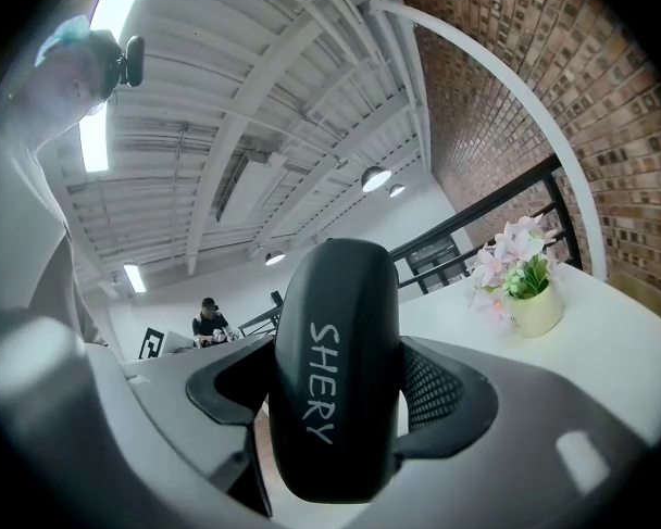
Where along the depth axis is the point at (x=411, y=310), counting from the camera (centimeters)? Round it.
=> 60
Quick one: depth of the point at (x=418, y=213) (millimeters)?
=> 4967
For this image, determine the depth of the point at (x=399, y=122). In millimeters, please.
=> 2458
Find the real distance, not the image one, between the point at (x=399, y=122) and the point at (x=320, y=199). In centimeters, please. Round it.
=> 269
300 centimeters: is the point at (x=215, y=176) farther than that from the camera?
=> No
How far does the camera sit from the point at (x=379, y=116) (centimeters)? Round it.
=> 197
